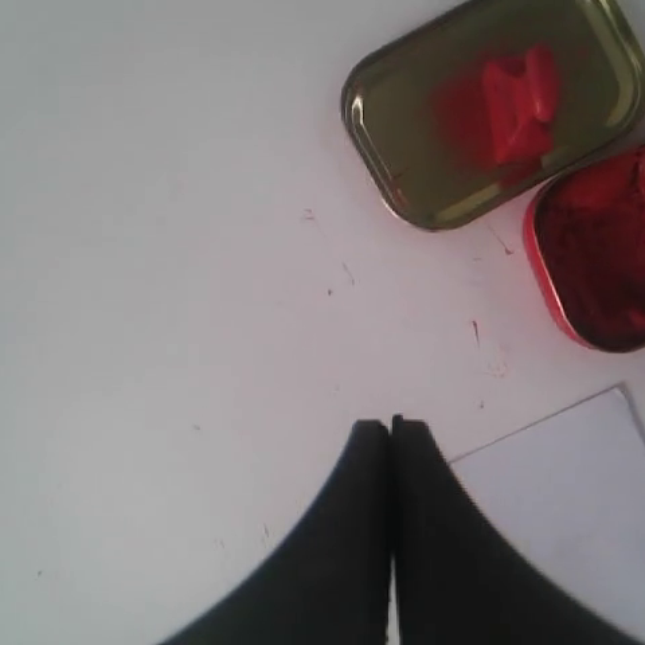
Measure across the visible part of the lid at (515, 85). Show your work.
Physical size: about 13.7 cm
Endpoints: (369, 166), (628, 24)
Size in the image = sqrt((628 - 369)^2 + (166 - 24)^2) = 295 px
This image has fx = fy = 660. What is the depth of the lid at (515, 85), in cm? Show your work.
Distance = focal length * physical size / size in the image = 660 * 13.7 / 295 = 30.7 cm
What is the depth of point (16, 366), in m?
0.294
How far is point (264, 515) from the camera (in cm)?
29.6
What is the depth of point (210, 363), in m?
0.298
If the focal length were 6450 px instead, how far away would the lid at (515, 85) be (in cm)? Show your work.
Distance = focal length * physical size / size in the image = 6450 * 13.7 / 295 = 299.5 cm
